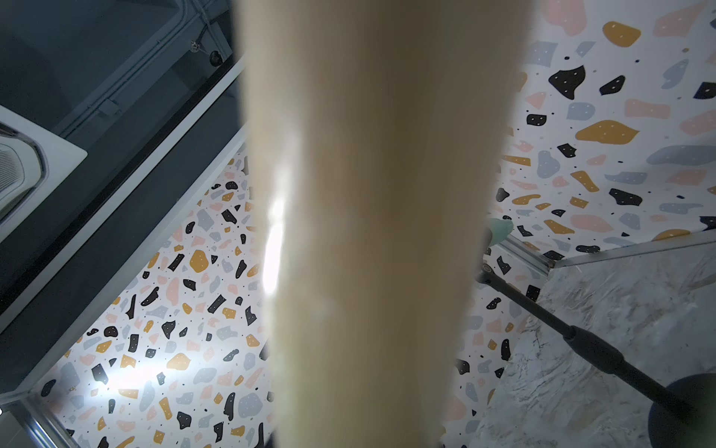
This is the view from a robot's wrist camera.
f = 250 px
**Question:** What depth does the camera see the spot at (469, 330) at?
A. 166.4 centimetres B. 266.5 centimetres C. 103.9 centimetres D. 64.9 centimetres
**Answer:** D. 64.9 centimetres

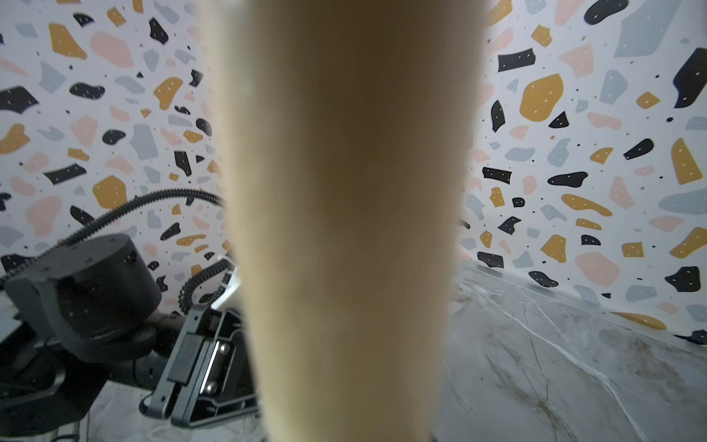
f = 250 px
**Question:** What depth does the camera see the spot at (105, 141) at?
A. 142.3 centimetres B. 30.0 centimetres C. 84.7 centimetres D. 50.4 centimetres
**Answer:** D. 50.4 centimetres

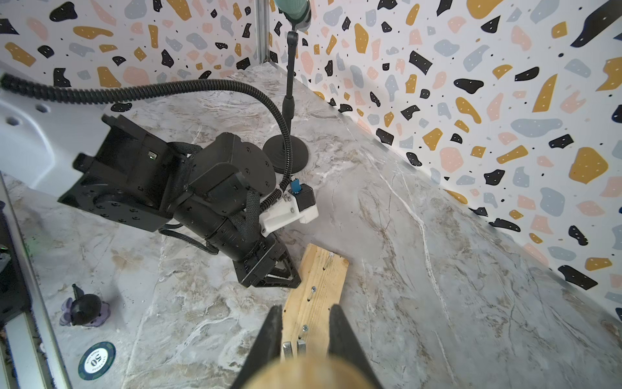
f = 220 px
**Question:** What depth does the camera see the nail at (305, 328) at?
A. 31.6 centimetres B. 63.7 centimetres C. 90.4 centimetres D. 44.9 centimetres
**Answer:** A. 31.6 centimetres

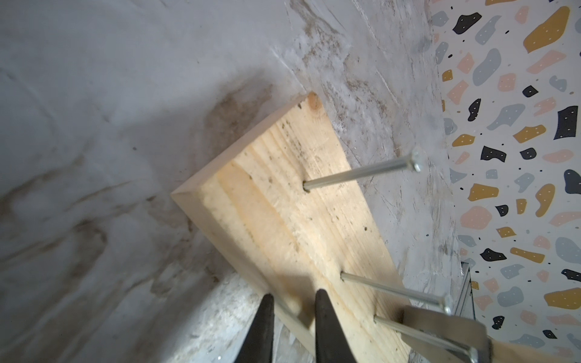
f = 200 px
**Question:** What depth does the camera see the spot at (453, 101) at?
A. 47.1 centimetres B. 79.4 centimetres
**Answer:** A. 47.1 centimetres

